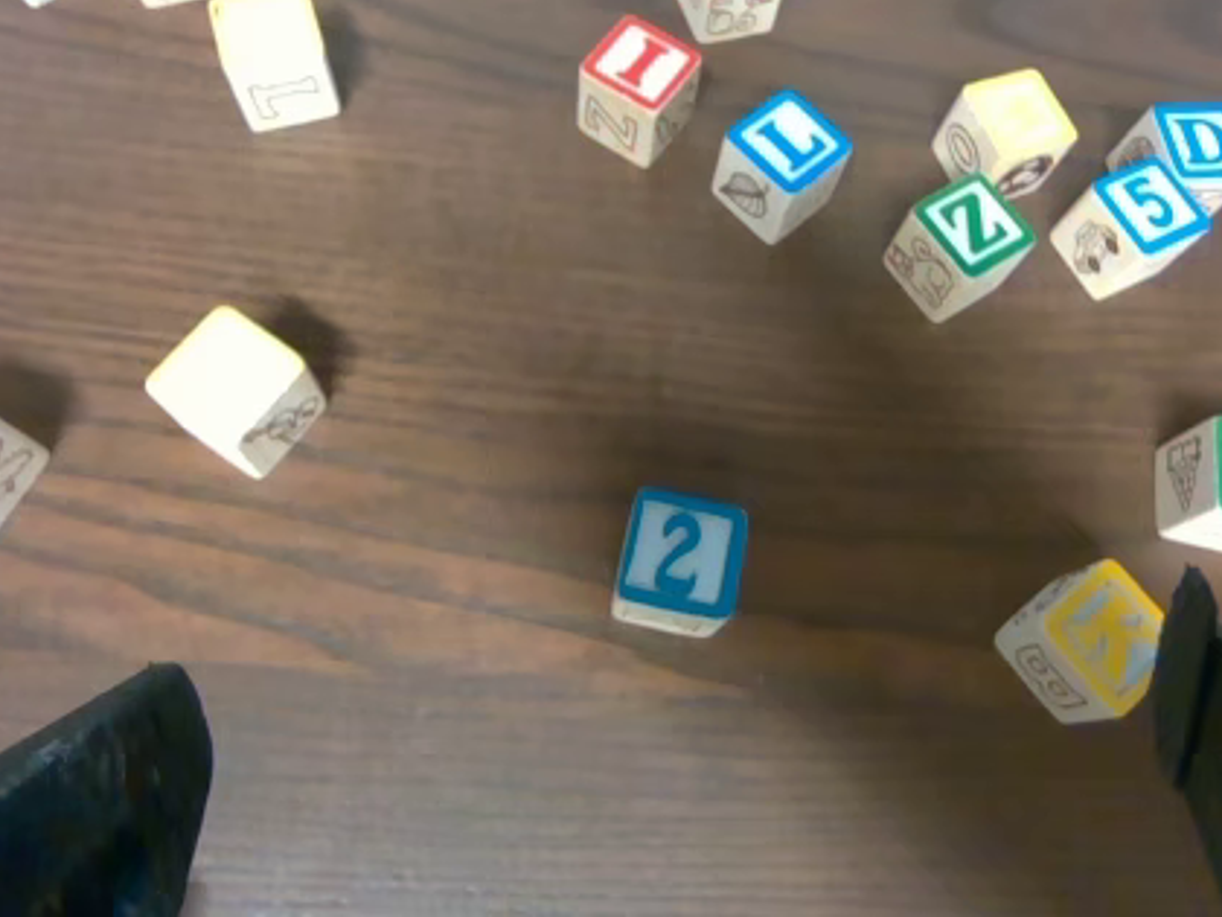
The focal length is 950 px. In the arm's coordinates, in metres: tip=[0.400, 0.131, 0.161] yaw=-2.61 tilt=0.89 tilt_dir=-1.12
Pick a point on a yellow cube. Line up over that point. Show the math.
Yellow cube: pixel (1005, 141)
Where the gripper would land: (598, 805)
Error right in the image: about 0.123 m
Error up in the image: about 0.197 m
Image right, in the arm's axes = (cos(yaw), sin(yaw)) = (cos(-2.61), sin(-2.61)) = (-0.862, -0.507)
Image up, in the arm's axes = (-sin(yaw), cos(yaw)) = (0.507, -0.862)
Move = error right * image right + error up * image up = 0.123 * (-0.862, -0.507) + 0.197 * (0.507, -0.862) = (-0.006, -0.232) m
Target = tip + move = (0.400, 0.131) + (-0.006, -0.232) = (0.394, -0.101) m
Length of the move = sqrt((-0.006)^2 + (-0.232)^2) = 0.232 m
Lined up before the move (within 0.02 m)? 0.232 >= 0.02, so no
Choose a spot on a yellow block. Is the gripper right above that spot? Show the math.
Yellow block: pixel (1109, 615)
Where the gripper would land: (598, 805)
Error right in the image: about 0.131 m
Error up in the image: about 0.045 m
Image right, in the arm's axes = (cos(yaw), sin(yaw)) = (cos(-2.61), sin(-2.61)) = (-0.862, -0.507)
Image up, in the arm's axes = (-sin(yaw), cos(yaw)) = (0.507, -0.862)
Move = error right * image right + error up * image up = 0.131 * (-0.862, -0.507) + 0.045 * (0.507, -0.862) = (-0.090, -0.105) m
Target = tip + move = (0.400, 0.131) + (-0.090, -0.105) = (0.310, 0.026) m
Length of the move = sqrt((-0.090)^2 + (-0.105)^2) = 0.138 m
Lined up (within 0.02 m)? 0.138 >= 0.02, so no
